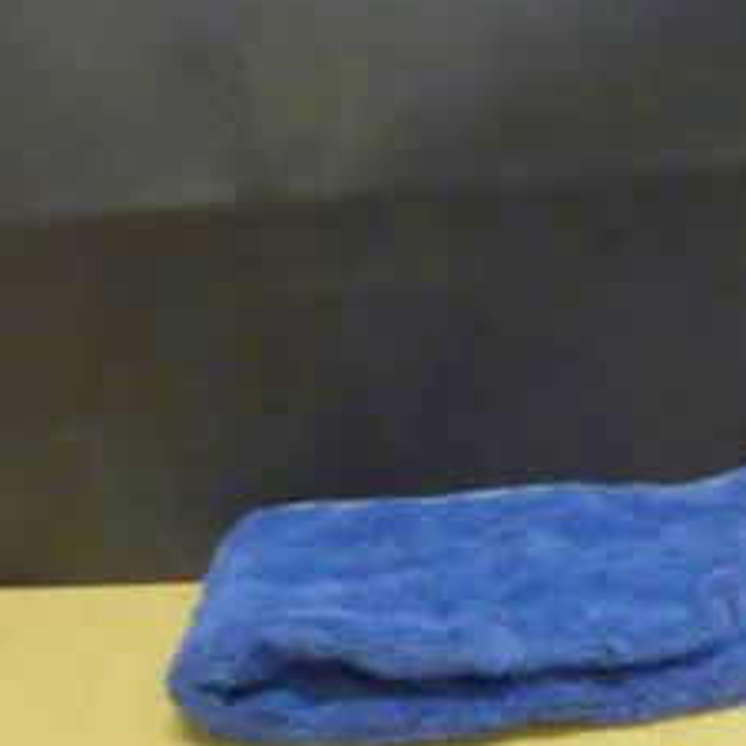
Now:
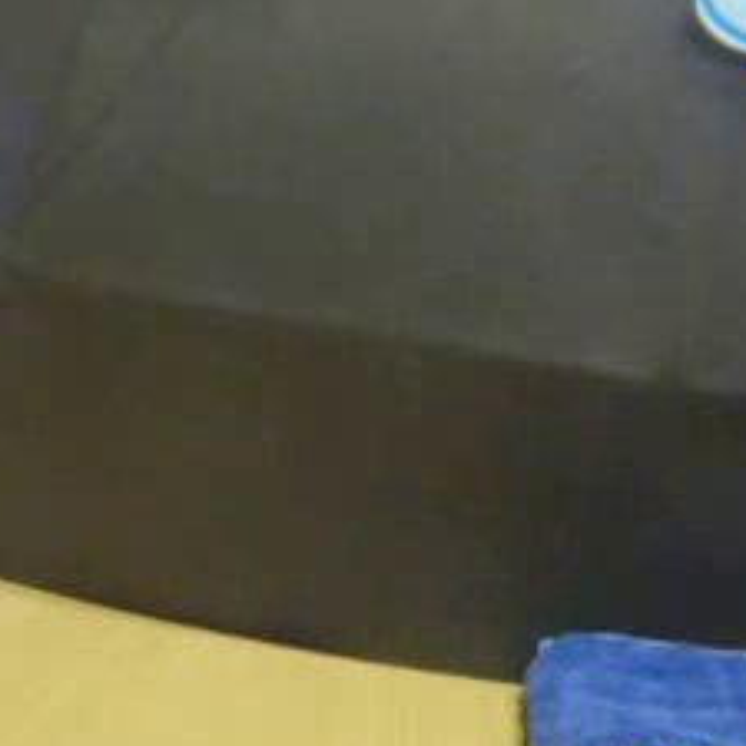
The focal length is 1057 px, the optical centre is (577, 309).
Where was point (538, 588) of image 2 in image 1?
[217, 466]
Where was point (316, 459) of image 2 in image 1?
out of view
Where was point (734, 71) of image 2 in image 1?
out of view
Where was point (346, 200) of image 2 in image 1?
out of view
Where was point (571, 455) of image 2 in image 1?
[187, 312]
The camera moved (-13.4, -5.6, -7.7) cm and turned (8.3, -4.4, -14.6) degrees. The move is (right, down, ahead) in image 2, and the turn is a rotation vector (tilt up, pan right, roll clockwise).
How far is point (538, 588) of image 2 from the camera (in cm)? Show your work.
Match in image 1: (217, 466)
Lens distortion: too large to triangulate
Depth by eye ≈ 52.0 cm
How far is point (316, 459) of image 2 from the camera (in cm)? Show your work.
Match in image 1: out of view, so can't triangulate
Depth by eye ≈ 49.7 cm
